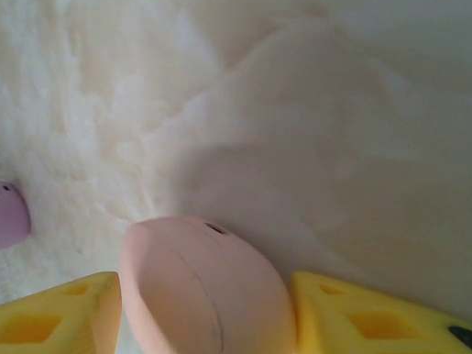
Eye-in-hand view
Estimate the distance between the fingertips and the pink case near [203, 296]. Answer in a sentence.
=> The pink case near [203, 296] lies roughly 1.3 cm from the fingertips.
